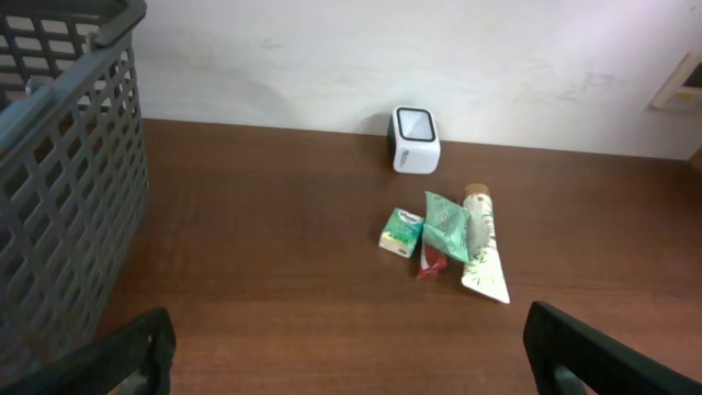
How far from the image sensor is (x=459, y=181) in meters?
0.723

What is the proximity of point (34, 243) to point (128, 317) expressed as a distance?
186 millimetres

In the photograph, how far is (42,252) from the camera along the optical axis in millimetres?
263

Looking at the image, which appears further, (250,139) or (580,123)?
(580,123)

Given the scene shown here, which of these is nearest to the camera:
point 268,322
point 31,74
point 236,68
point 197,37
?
point 268,322

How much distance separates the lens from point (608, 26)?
696 millimetres

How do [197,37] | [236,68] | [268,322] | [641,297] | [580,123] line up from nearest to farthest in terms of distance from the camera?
1. [268,322]
2. [641,297]
3. [197,37]
4. [236,68]
5. [580,123]

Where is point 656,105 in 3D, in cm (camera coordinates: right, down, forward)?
(71.3, -21.6, 82.2)

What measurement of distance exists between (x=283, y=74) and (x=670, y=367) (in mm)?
765

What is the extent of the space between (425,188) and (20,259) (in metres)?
0.583

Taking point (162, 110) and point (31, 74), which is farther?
point (162, 110)

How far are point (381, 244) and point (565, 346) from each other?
1.566ft

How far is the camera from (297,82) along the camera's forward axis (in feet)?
2.331

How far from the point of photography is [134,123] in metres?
0.426

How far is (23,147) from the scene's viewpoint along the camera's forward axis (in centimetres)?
22.5

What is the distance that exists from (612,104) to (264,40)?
0.787 metres

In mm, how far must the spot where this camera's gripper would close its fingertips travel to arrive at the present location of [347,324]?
375

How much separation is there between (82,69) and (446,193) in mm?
575

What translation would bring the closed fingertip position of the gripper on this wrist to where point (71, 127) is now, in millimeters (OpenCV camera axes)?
(-227, -91, 192)

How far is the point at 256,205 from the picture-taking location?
22.97 inches

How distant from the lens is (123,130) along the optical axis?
0.394 metres

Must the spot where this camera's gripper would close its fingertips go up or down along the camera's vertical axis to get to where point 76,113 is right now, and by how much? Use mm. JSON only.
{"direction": "up", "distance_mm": 103}

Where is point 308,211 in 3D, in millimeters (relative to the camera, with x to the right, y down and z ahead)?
(-71, 21, 591)

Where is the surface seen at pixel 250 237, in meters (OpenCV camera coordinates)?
(-0.150, 0.058, 0.531)

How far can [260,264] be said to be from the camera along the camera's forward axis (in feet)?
1.629

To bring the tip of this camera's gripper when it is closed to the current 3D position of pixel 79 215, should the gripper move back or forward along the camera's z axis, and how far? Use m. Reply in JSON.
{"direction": "forward", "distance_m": 0.214}
